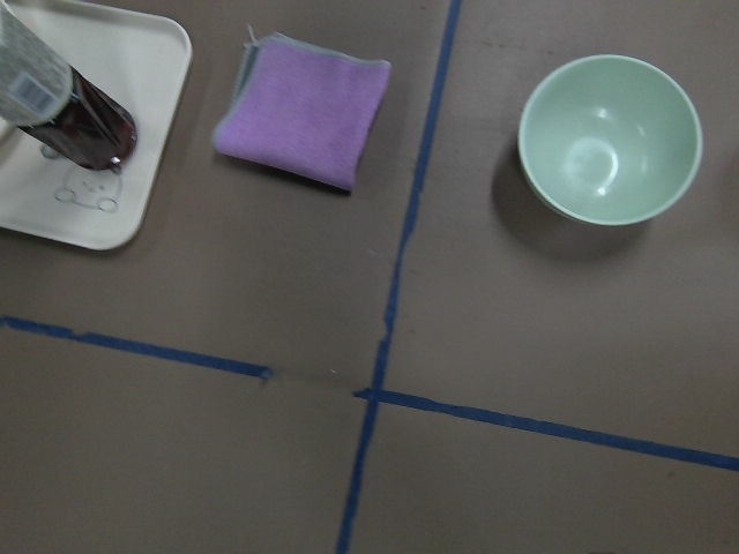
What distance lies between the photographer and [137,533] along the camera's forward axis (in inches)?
17.18

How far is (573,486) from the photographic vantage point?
42.5cm

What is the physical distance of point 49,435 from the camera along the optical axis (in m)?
0.452

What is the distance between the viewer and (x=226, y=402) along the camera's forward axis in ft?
1.468

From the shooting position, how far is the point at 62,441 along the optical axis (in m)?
0.450

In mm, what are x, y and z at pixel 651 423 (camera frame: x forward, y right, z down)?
(429, 226, 119)

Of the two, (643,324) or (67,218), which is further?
(67,218)

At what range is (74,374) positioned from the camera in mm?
458

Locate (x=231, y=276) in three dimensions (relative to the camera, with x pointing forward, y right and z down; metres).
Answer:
(0.463, -0.121, 0.001)

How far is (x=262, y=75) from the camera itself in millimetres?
476

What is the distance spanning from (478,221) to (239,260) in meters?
0.209

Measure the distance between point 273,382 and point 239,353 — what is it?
38mm

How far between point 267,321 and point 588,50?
1.216 ft

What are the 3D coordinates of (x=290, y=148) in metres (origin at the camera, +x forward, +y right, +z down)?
(0.453, -0.068, -0.108)

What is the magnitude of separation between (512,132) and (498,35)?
93 mm

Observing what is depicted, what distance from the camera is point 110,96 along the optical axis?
49.2 centimetres

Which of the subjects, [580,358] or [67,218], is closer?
[580,358]

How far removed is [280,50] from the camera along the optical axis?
478 millimetres

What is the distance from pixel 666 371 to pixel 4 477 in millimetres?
558

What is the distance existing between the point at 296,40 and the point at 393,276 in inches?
9.07

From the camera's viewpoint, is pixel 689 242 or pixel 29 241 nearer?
pixel 689 242
